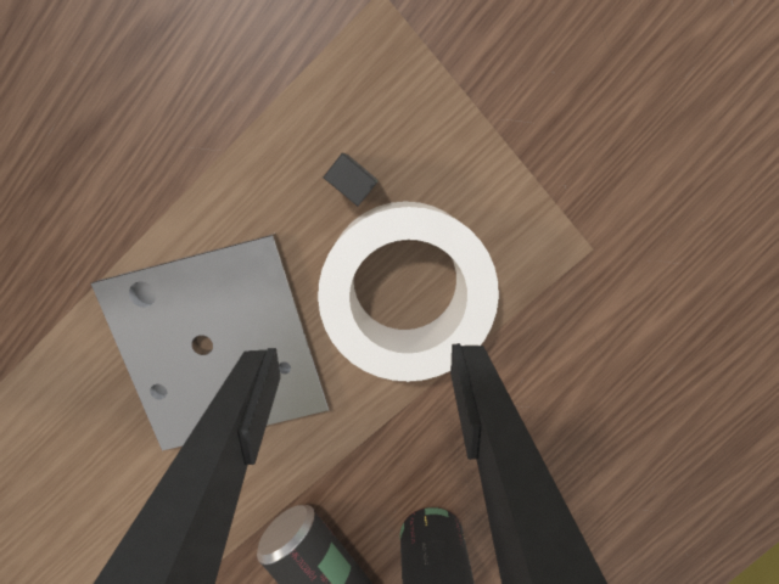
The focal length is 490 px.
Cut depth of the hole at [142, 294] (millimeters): 9 mm
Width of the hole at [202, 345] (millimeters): 16 mm
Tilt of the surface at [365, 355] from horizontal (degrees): 0°
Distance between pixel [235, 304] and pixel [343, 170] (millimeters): 131 mm
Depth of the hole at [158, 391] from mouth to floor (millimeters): 7 mm
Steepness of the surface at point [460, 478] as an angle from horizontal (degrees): 0°
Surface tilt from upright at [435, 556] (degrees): 0°
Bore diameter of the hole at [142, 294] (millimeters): 19 mm
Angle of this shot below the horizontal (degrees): 75°
